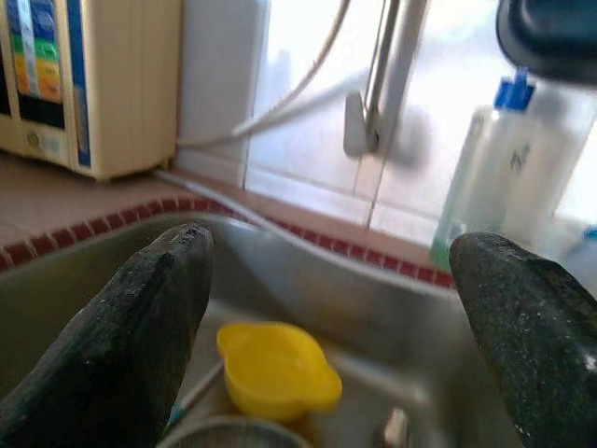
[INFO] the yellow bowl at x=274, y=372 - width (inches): 4
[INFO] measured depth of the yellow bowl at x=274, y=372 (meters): 0.40
